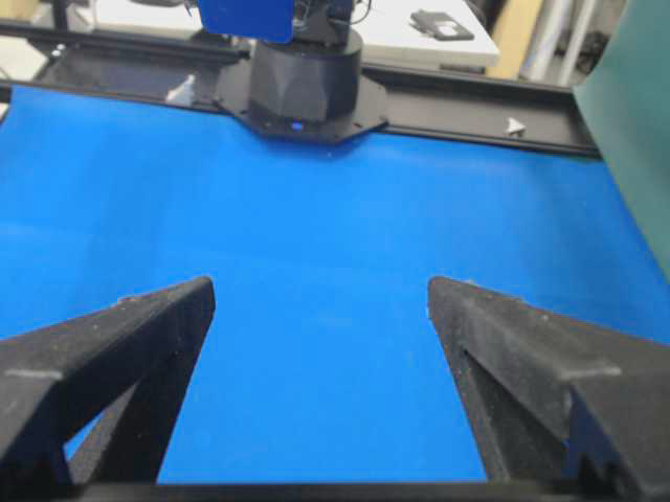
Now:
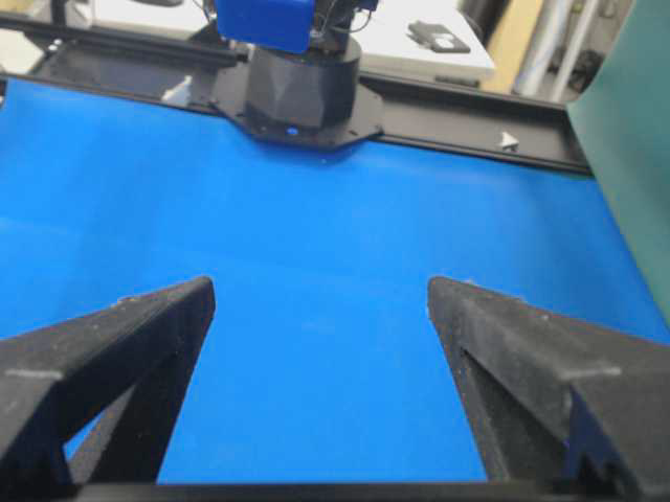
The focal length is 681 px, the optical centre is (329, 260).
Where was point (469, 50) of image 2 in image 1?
[473, 37]
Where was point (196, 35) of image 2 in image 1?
[196, 34]
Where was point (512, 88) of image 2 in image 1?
[519, 73]
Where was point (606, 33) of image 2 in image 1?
[613, 14]
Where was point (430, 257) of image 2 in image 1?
[439, 248]
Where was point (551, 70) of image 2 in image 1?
[557, 53]
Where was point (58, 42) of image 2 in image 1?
[61, 47]
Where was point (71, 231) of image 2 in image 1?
[79, 235]
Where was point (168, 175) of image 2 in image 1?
[173, 175]
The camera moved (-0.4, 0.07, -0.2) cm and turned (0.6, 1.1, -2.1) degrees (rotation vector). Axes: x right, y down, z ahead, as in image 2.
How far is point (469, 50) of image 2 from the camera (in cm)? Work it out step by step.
In image 1: (473, 37)
Lens distortion: small
Without the rotation = (473, 37) rotated by (-0.6, -1.1, 2.1) degrees = (467, 51)
Shift in x = 467 - 469 = -2 px, too small to triangulate
Estimated depth ≈ 117.2 cm
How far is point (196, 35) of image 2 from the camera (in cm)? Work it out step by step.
In image 1: (196, 34)
Lens distortion: small
Without the rotation = (196, 34) rotated by (-0.6, -1.1, 2.1) degrees = (191, 36)
Shift in x = 191 - 196 = -5 px, too small to triangulate
Estimated depth ≈ 88.7 cm
